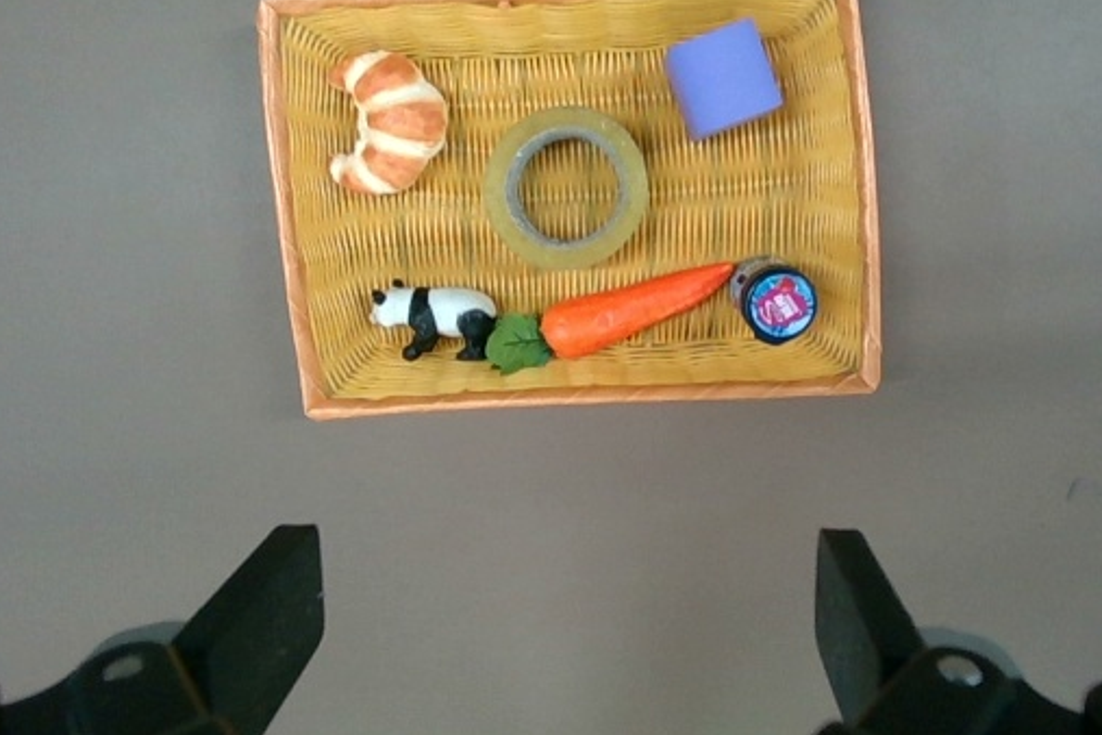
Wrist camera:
At the same distance, could all of the basket at pixel (781, 188) be captured in a frame sized to just contain the tape?
A: yes
B: no
Answer:
B
If the robot turned its wrist camera as little as possible so that the basket at pixel (781, 188) just slipped out of view, would it turn right or left?
A: left
B: right
Answer:
A
